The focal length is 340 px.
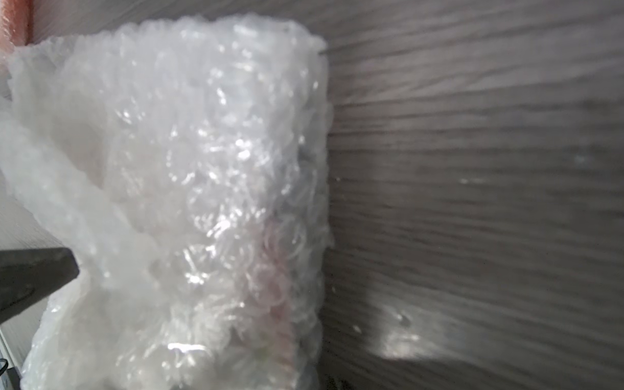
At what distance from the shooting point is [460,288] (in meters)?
0.075

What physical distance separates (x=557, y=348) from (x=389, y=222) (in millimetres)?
36

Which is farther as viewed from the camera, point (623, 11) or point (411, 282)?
point (411, 282)

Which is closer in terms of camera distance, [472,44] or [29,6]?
[472,44]

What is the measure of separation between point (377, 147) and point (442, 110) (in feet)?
0.051

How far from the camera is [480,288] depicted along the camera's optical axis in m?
0.073

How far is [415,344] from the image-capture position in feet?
0.269

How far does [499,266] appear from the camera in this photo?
71mm

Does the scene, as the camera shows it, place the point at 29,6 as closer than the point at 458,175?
No

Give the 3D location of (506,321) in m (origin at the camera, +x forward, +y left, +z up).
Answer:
(0.070, -0.037, -0.023)

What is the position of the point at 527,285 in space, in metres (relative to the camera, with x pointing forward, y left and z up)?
(0.068, -0.039, -0.016)

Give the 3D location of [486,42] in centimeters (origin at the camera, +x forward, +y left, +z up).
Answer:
(6.9, -3.2, 2.7)

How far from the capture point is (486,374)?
7.3 centimetres

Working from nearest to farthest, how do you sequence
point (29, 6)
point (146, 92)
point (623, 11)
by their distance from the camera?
point (623, 11)
point (146, 92)
point (29, 6)

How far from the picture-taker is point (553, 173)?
0.212ft

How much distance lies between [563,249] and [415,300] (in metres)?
0.029

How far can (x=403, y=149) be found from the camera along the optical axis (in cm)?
8.0

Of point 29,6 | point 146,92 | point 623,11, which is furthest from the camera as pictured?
point 29,6

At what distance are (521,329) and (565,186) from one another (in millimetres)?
26

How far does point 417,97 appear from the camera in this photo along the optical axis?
77 millimetres

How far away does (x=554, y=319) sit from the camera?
66 millimetres
